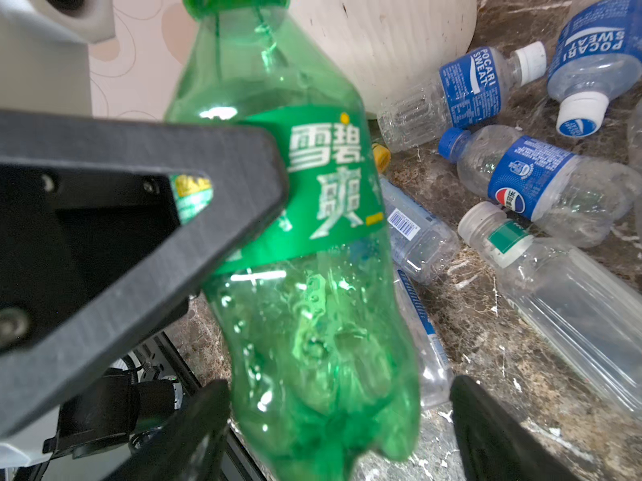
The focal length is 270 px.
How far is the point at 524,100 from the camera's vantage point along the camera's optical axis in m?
0.269

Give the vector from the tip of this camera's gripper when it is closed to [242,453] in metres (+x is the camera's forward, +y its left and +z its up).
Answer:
(0.264, 0.106, -0.208)

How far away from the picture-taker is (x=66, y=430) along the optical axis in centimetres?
32.4

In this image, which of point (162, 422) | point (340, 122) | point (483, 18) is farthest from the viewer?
point (162, 422)

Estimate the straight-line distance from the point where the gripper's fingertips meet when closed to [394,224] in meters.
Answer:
0.187

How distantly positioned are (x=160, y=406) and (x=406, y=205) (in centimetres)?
44.0

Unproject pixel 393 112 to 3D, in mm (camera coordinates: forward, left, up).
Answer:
(289, -81, 132)

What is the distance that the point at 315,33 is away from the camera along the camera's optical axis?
25.9 cm

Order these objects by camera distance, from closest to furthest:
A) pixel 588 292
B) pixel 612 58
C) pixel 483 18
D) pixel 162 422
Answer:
1. pixel 588 292
2. pixel 612 58
3. pixel 483 18
4. pixel 162 422

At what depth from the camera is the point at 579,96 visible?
20.6 centimetres

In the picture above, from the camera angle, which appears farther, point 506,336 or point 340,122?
point 506,336

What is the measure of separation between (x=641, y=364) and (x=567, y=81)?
0.693 feet

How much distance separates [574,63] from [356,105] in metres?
0.261

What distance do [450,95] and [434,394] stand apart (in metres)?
0.263

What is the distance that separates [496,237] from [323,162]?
214 mm

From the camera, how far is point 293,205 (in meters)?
0.064

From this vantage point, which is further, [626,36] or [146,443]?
[626,36]

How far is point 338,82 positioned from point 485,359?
0.855 ft

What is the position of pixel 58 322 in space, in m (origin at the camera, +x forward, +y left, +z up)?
(0.069, 0.062, -0.018)

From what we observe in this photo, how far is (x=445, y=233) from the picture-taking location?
232mm

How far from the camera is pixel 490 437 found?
0.227 feet

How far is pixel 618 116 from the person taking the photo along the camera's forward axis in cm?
22.1

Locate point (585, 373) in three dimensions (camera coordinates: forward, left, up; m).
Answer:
(0.161, -0.171, -0.080)

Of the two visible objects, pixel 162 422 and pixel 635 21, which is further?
pixel 162 422

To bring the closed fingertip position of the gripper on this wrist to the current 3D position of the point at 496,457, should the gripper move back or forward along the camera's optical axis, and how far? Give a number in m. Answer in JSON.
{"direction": "back", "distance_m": 0.028}

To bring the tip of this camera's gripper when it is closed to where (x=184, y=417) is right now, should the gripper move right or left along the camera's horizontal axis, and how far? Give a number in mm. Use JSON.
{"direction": "left", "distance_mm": 44}

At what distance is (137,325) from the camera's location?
2.50 inches
